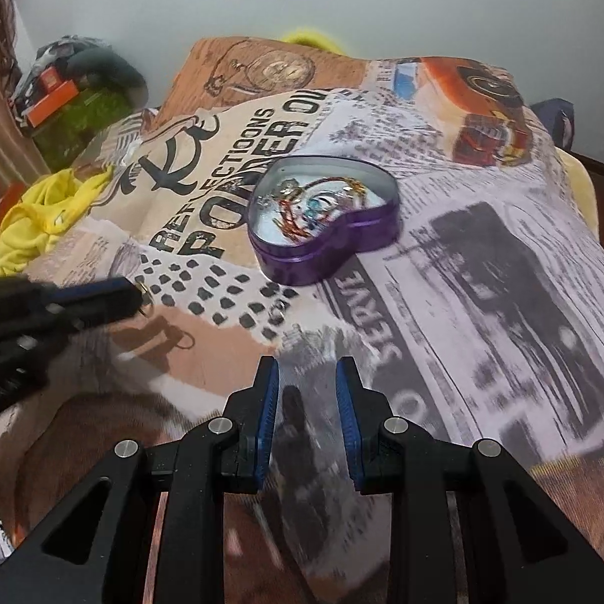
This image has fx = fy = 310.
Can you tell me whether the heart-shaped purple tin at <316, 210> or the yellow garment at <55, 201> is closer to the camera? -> the heart-shaped purple tin
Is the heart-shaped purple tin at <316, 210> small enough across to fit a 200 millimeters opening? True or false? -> true
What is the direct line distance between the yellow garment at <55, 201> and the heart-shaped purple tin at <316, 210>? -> 62.1 centimeters
